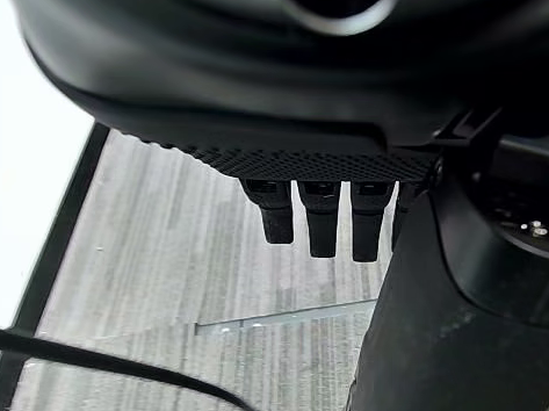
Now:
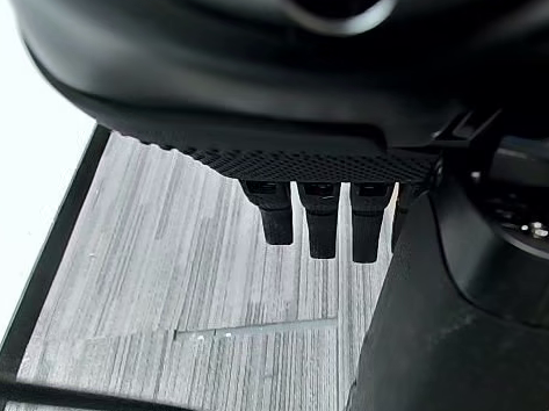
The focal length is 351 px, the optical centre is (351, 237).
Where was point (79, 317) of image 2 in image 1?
[87, 316]
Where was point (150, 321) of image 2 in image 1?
[167, 315]
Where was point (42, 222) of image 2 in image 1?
[42, 215]
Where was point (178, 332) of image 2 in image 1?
[199, 325]
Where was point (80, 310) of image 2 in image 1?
[88, 308]
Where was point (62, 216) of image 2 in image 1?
[64, 209]
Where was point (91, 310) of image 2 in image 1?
[100, 308]
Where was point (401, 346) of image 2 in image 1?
on the gripper
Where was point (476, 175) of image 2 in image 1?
on the gripper
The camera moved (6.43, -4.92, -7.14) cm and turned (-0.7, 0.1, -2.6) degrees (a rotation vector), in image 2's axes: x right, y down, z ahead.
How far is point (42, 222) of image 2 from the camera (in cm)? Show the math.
Match in image 1: (42, 215)
Lens distortion: small
Without the rotation = (42, 215) rotated by (0.7, -0.1, 2.6) degrees = (42, 197)
Parallax in y = 197 - 222 = -25 px
Pixels from centre = 197 - 237 = -40 px
Depth = (focal length × move down - pixels from centre × move ahead) / parallax = (351 × (-4.92) - (-40) × (-7.14)) / (-25) = (-1726.92 - 285.6) / (-25) = -2012.52 / (-25) = 80.5 cm
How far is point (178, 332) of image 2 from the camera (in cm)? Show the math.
Match in image 1: (199, 325)
Lens distortion: small
Without the rotation = (199, 325) rotated by (0.7, -0.1, 2.6) degrees = (195, 314)
Parallax in y = 314 - 332 = -18 px
Pixels from centre = 314 - 237 = 77 px
Depth = (focal length × move down - pixels from centre × move ahead) / parallax = (351 × (-4.92) - 77 × (-7.14)) / (-18) = (-1726.92 - (-549.78)) / (-18) = -1177.14 / (-18) = 65.4 cm
